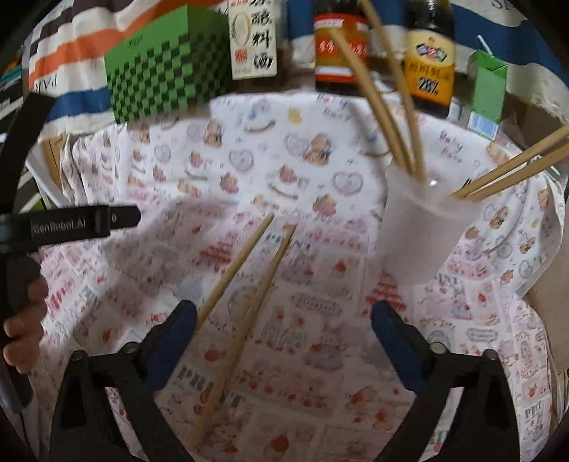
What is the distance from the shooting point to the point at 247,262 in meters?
0.22

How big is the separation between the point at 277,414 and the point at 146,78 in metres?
0.37

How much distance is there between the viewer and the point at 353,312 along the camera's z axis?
0.17 meters

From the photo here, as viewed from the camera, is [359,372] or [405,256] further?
[405,256]

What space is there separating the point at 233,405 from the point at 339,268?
0.15 meters

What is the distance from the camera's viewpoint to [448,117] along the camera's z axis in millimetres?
176

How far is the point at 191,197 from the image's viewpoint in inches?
12.64

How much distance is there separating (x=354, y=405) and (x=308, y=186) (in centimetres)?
23.2

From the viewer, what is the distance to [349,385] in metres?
0.12

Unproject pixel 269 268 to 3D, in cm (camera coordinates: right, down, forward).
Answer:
(-1.5, 2.8, 21.1)

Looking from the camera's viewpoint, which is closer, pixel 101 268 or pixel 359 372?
pixel 359 372

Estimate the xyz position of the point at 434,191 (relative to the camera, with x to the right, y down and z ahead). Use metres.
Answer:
(0.106, -0.034, 0.126)

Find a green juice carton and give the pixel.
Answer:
[487,89]

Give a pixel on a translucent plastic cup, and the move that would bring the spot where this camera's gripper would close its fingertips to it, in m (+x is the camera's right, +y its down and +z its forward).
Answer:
(423, 231), offset (0.109, -0.043, 0.019)

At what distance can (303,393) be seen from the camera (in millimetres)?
122

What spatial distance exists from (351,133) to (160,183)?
0.999 feet

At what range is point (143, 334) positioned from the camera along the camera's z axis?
0.15 metres

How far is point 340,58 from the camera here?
166 millimetres
